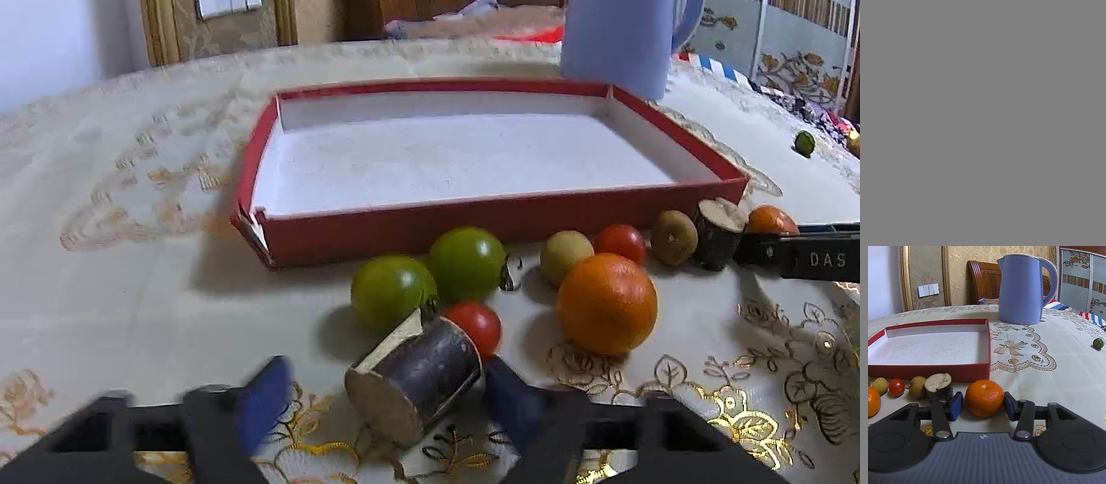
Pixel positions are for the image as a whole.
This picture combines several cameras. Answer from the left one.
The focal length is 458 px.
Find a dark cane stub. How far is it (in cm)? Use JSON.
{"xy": [414, 387], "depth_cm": 13.2}
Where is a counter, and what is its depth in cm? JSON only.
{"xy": [84, 278], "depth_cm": 21.7}
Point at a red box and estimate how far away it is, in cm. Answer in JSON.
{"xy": [488, 216], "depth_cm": 21.6}
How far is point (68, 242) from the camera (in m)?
0.246
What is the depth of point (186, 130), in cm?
38.6
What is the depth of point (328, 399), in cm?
16.0
